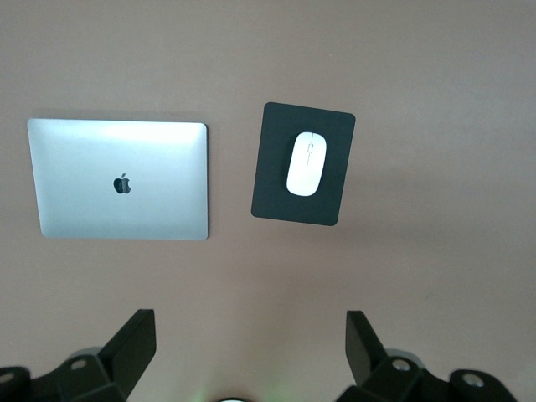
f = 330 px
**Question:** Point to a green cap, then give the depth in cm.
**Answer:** Not in view

